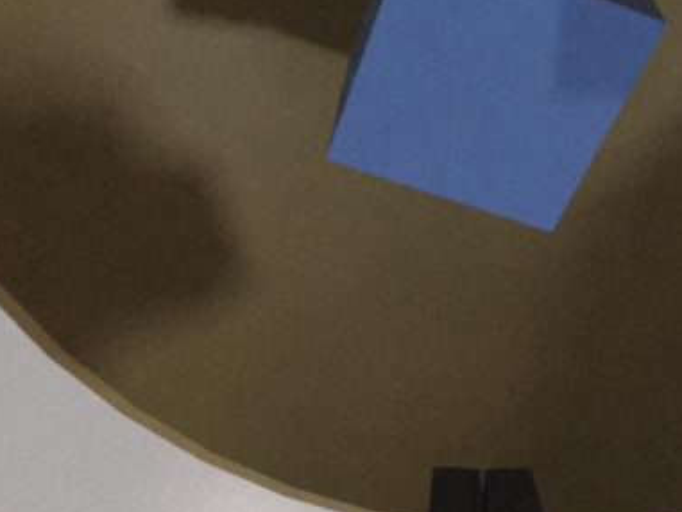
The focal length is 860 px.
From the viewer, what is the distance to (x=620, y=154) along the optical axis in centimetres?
15.9

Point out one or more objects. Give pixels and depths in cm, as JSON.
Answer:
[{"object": "bowl", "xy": [353, 333], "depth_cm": 16.6}, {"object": "cube", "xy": [491, 51], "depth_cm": 11.2}]

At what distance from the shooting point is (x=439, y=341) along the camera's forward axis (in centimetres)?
16.9

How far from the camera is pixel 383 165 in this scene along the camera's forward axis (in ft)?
0.41

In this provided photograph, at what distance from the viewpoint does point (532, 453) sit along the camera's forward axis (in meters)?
0.16

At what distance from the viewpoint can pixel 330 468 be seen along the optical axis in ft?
0.52

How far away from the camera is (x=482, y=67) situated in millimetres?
113

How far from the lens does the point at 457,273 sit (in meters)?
0.17
